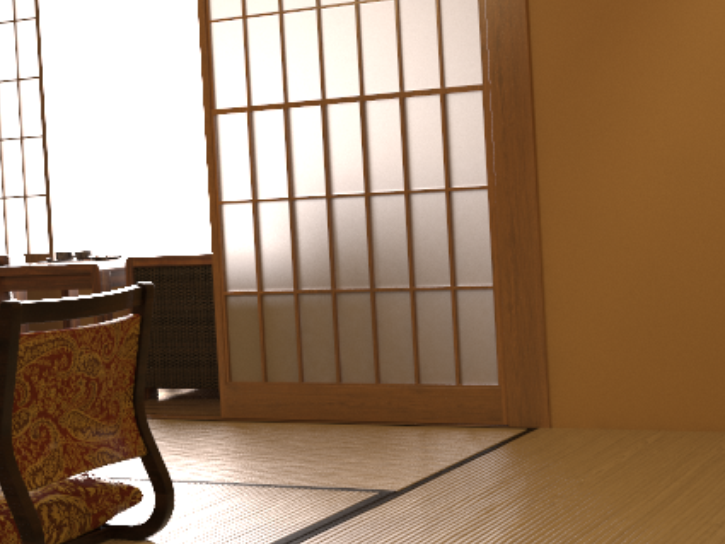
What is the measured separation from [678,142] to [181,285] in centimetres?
193

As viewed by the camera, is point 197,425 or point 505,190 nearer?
point 505,190

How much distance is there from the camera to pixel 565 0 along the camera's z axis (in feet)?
14.2

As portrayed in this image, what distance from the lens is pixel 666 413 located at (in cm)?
430

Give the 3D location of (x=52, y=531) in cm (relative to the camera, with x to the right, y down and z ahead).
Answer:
(-62, 51, 298)

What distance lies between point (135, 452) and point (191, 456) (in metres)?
1.12

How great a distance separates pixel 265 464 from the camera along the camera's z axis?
405cm

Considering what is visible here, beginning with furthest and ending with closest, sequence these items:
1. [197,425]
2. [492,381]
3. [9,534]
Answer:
1. [492,381]
2. [197,425]
3. [9,534]

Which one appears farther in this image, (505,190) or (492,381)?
(492,381)

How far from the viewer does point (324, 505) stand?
3.47m

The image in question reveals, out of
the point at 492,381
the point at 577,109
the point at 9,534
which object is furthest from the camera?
the point at 492,381

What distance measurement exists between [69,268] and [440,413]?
1.88 meters

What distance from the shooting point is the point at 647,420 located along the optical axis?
432cm

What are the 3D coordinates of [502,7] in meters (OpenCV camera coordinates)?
(0.40, -0.77, 4.40)

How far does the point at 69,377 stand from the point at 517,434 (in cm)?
180

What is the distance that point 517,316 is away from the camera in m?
4.45

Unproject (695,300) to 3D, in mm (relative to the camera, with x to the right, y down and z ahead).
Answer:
(908, 78, 4239)

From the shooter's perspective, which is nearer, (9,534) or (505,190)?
(9,534)

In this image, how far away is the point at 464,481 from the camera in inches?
145

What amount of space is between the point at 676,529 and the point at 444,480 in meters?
0.75

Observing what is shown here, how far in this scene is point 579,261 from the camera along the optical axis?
14.3 ft

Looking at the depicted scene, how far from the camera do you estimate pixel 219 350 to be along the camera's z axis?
194 inches

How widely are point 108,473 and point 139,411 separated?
0.91 metres
